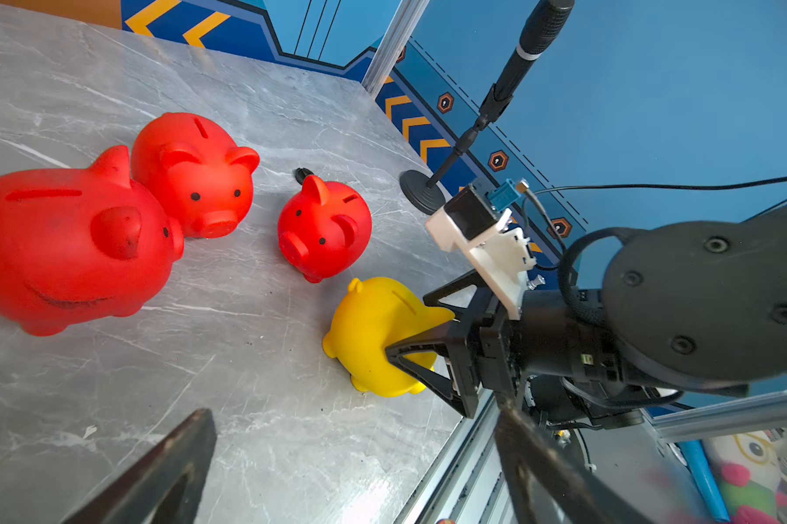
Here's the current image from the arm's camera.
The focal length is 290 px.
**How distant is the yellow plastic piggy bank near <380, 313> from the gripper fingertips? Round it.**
0.19 metres

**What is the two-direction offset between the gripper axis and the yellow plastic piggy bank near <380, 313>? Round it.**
right 0.02 metres, down 0.08 metres

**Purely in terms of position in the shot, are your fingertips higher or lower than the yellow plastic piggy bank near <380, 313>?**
lower

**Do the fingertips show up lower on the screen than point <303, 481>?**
no

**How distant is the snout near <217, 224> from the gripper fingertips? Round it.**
0.24 metres

